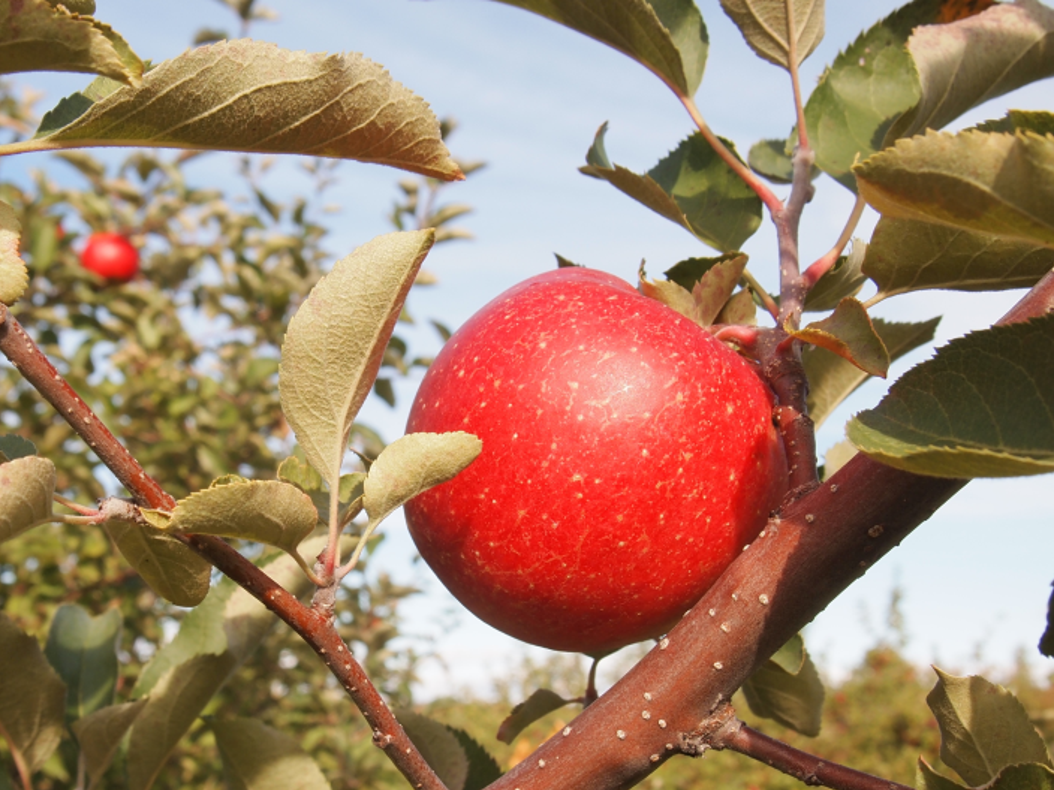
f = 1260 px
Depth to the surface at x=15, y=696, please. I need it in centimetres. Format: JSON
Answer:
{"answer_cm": 32.2}
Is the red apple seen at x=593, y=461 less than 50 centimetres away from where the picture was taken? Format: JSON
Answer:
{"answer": true}
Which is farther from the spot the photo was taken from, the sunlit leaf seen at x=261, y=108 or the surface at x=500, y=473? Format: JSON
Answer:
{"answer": "surface at x=500, y=473"}
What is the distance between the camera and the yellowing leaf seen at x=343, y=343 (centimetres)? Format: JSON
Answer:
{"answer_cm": 22.7}
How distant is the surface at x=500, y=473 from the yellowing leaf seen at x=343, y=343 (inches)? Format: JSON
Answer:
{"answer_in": 1.9}
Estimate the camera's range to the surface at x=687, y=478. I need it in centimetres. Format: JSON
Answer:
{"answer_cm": 25.2}
